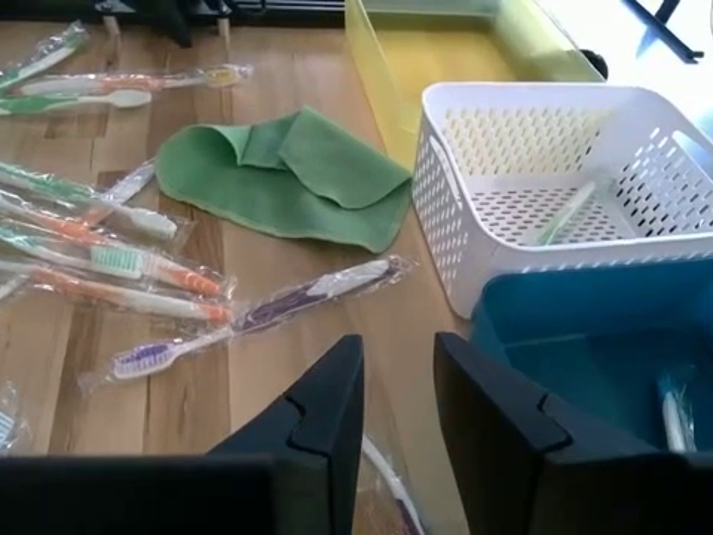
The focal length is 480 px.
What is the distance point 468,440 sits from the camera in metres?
0.082

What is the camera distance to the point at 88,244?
0.976 ft

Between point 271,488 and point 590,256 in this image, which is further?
point 590,256

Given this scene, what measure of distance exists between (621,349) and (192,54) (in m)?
0.440

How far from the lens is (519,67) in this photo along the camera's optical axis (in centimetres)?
49.1

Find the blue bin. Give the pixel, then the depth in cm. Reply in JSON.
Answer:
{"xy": [618, 370], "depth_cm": 29.7}

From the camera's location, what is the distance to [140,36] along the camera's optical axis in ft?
1.525

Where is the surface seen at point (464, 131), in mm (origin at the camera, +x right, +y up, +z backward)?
(78, 99, -350)

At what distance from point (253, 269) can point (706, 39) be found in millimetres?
3286

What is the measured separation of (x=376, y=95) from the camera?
41.0cm

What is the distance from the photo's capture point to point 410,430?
0.260 meters

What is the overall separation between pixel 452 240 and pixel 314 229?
0.096m

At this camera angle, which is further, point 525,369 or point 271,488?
point 525,369

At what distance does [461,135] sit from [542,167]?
3.40 inches

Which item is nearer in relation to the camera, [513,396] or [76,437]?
[513,396]

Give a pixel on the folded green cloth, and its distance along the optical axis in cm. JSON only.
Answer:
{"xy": [291, 176], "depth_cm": 36.2}

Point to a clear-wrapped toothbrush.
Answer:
(395, 485)

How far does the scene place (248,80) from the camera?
441mm

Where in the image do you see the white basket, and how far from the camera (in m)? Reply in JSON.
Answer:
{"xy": [574, 208], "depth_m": 0.366}

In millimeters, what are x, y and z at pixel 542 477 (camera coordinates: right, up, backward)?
(22, -25, -57)

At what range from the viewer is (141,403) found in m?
0.252
